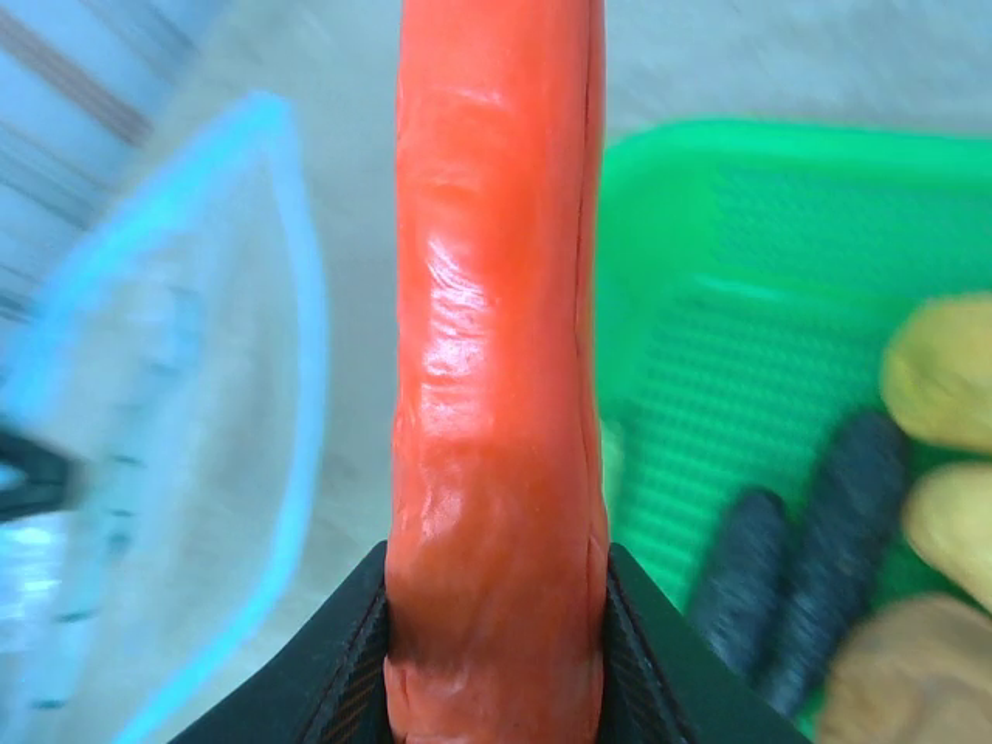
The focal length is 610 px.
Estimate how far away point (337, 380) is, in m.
0.43
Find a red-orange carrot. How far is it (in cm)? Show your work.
Location: (498, 538)
Endpoints: (398, 370), (590, 373)
Apparent span = sqrt((590 - 398)^2 + (373 - 370)^2) = 192 px
Actual span ≈ 2.5 cm
Depth = focal length * actual span / apparent span = 610 * 2.5 / 192 = 7.9 cm
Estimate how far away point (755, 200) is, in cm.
29.7
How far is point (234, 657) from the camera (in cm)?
38.7
